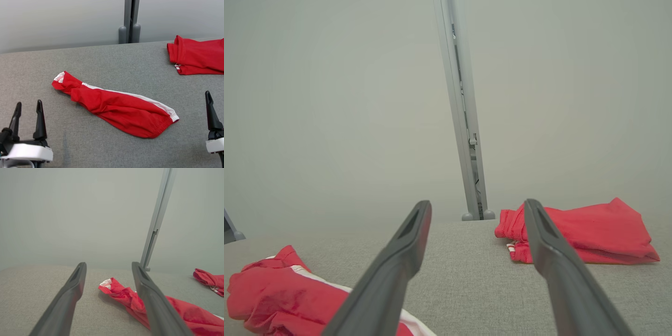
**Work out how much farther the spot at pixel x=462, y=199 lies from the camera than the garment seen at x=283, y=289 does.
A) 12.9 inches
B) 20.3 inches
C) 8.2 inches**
B) 20.3 inches

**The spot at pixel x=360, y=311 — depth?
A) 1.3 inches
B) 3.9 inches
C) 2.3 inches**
C) 2.3 inches

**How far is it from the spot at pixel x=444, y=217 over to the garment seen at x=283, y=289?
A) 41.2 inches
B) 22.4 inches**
B) 22.4 inches

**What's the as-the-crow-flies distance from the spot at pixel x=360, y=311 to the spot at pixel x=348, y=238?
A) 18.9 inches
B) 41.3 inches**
A) 18.9 inches

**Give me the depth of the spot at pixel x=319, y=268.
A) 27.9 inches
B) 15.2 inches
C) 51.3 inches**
B) 15.2 inches

